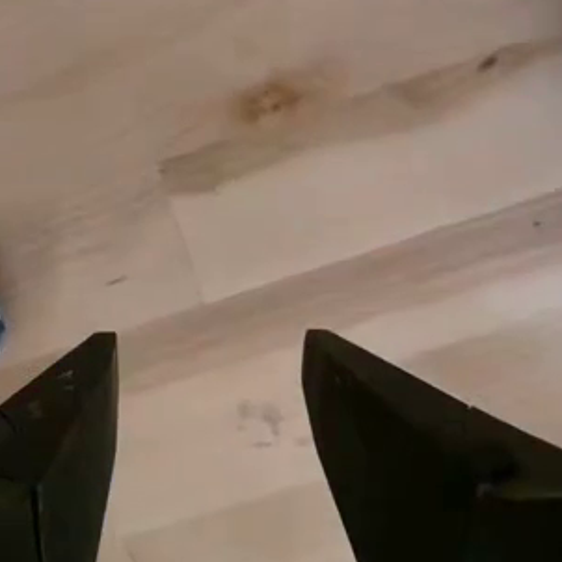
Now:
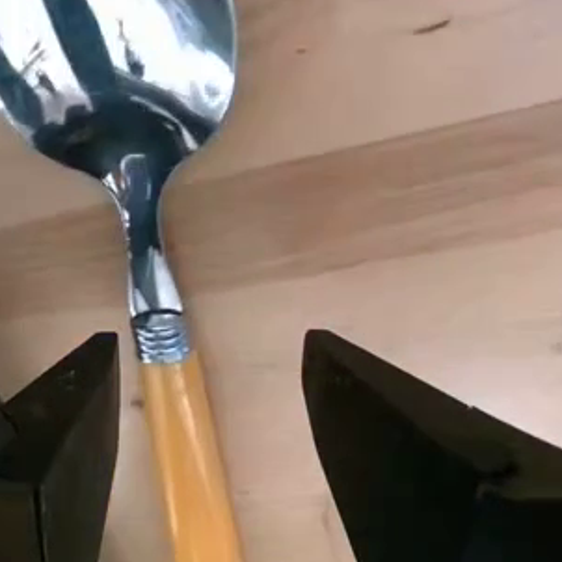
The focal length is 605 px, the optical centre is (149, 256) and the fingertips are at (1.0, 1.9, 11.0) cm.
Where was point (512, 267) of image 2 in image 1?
[198, 391]
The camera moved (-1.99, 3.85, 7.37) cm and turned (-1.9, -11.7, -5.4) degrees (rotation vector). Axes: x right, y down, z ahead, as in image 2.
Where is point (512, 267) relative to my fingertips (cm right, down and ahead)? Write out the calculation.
In image 1: (198, 391)
Lens distortion: small
With the camera's turn undone = (198, 391) rotated by (1.9, 11.7, 5.4) degrees = (313, 385)
Parallax in x = 313 - 512 = -199 px
Pixels from centre = 313 - 149 = 164 px
Depth = (focal length * move right - pixels from centre * move ahead) / parallax = (605 * (-1.99) - 164 * 7.37) / (-199) = (-1203.95 - 1208.68) / (-199) = -2412.63 / (-199) = 12.1 cm
Right of the camera = (x - centre x) * depth / focal length = (512 - 149) * 12.1 / 605 = 7.3 cm
Down from the camera = (y - centre y) * depth / focal length = (267 - 256) * 12.1 / 605 = 0.2 cm
From the fingertips = (right, down, depth) - fingertips = (7.3, 0.2, 12.1) - (1.0, 1.9, 11.0) = (6.3, -1.7, 1.1) cm
Would the fingertips close on that exact spot? no
